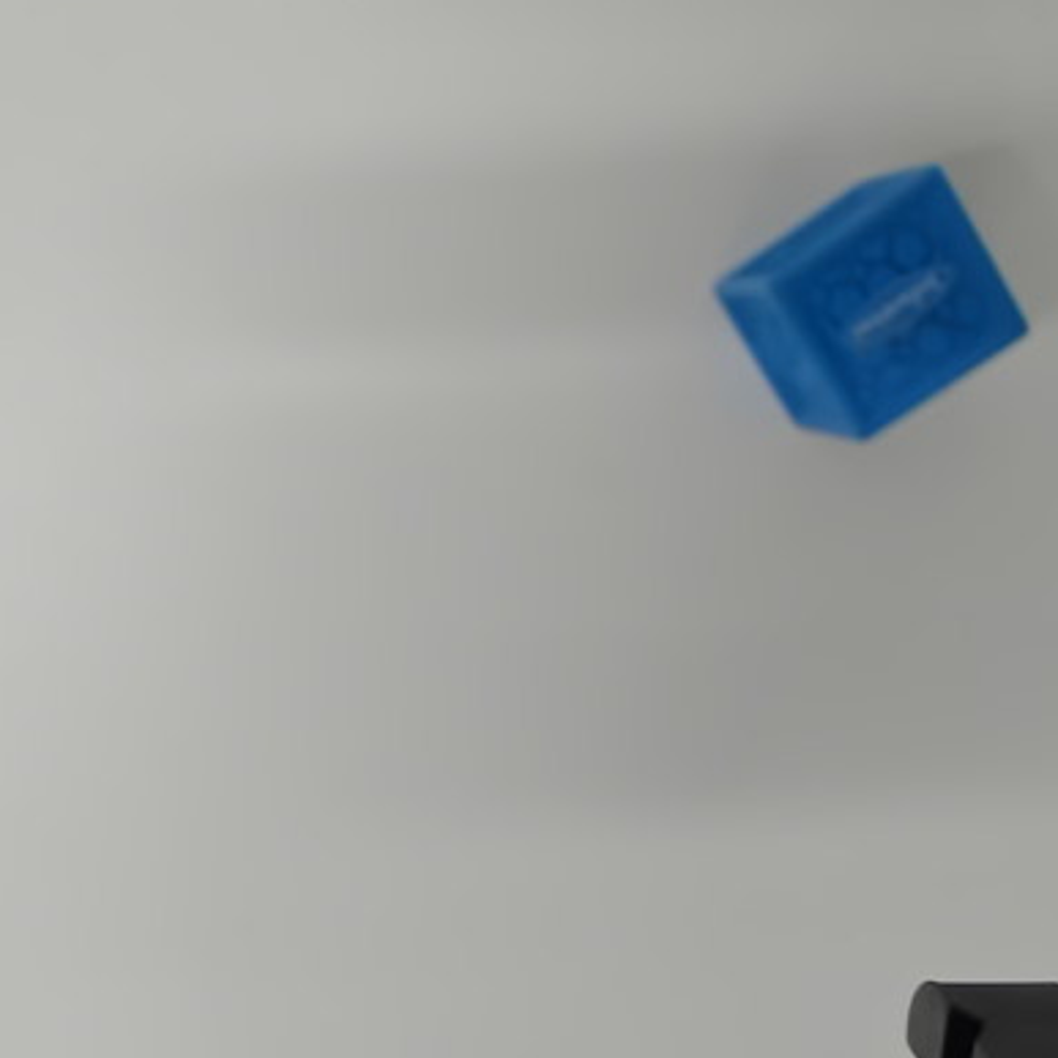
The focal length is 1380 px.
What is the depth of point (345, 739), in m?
0.456
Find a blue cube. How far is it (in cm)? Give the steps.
Pixel: (876, 299)
Edges: (762, 376), (981, 235)
Apparent size = √((981 - 762)² + (376 - 235)²) = 260 px
Physical size ≈ 7.1 cm
Distance from the camera = focal length · physical size / apparent size = 1380 · 7.1 / 260 = 37.7 cm
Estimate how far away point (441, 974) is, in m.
0.477
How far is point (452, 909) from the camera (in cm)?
47.1
